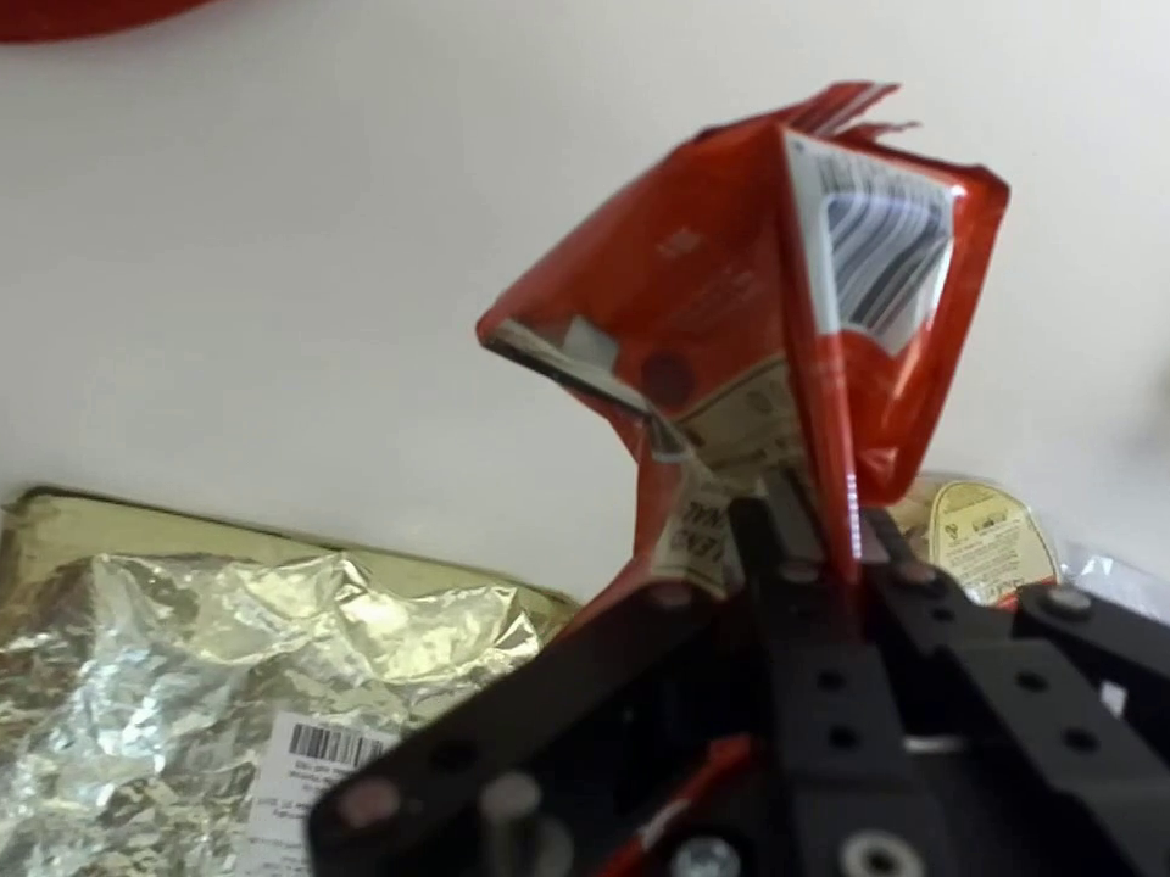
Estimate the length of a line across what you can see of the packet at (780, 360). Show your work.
Physical span ≈ 6.8 cm
Opposite edges: (694, 136), (854, 550)
Span in the image = √((854 - 694)² + (550 - 136)²) = 444 px
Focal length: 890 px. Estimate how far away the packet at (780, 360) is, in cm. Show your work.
Distance = focal length × physical span / span in the image = 890 × 6.8 / 444 = 13.6 cm
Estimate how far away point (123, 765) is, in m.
0.384
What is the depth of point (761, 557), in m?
0.139
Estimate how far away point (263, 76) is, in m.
0.270
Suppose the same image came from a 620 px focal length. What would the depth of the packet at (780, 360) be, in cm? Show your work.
Distance = focal length × physical span / span in the image = 620 × 6.8 / 444 = 9.5 cm
